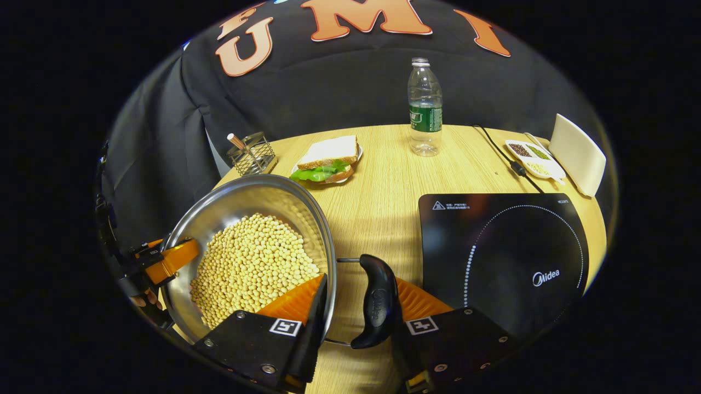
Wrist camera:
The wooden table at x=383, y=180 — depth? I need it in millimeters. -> Approx. 293 mm.
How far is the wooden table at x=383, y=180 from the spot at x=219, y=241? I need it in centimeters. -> Approx. 29 cm.
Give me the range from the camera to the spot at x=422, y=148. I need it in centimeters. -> Approx. 31 cm.
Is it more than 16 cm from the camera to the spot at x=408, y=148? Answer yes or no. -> Yes.
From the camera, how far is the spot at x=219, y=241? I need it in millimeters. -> Approx. 218 mm.
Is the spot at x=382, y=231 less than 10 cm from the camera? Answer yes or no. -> No.
